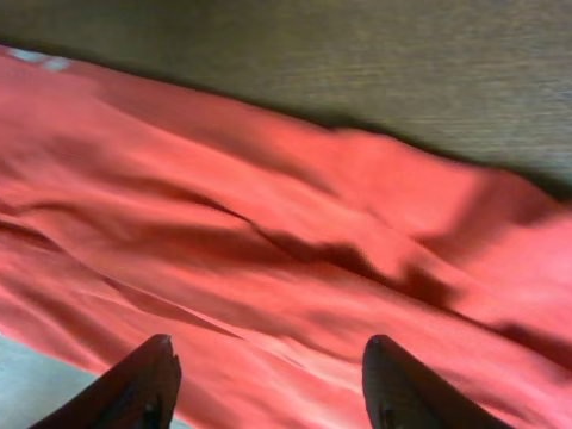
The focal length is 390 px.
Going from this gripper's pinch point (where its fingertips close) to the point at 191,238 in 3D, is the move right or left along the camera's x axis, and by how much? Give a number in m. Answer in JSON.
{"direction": "left", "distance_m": 0.056}

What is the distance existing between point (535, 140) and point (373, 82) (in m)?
0.076

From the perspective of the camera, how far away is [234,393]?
0.261m

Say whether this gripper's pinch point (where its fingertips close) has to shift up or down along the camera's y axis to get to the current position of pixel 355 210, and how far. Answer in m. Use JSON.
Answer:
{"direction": "up", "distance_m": 0.037}

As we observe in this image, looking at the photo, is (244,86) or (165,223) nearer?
(244,86)

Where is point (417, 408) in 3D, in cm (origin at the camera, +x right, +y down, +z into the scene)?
(2.2, 3.2, 6.4)

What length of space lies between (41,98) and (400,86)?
0.241 m

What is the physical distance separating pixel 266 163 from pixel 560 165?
0.139 meters

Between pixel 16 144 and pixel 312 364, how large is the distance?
26.6 cm

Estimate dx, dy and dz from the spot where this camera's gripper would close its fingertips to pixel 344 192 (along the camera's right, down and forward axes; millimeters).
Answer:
(36, -46, 112)

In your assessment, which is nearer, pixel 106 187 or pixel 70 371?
pixel 106 187

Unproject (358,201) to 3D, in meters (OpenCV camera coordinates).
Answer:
(0.038, -0.007, 0.206)

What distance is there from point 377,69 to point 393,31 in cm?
1.8

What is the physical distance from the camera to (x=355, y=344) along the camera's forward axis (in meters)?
0.224

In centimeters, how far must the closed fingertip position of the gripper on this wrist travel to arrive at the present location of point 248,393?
18.5

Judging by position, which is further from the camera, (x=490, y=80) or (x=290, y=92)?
(x=290, y=92)

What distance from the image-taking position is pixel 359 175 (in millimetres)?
202

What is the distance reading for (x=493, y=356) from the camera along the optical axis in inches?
7.88

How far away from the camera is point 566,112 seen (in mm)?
169

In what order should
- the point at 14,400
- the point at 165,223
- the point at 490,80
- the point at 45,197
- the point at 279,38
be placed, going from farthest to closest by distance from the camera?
the point at 14,400
the point at 45,197
the point at 165,223
the point at 279,38
the point at 490,80

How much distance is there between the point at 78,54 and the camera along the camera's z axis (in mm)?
245

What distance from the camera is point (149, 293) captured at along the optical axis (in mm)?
266

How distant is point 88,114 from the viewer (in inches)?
9.90

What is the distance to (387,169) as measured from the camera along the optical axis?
0.647 ft

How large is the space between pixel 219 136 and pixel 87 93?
10.2cm

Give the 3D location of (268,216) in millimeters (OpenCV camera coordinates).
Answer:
(-10, 1, 224)

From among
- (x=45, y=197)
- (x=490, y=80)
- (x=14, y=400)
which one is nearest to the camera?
(x=490, y=80)
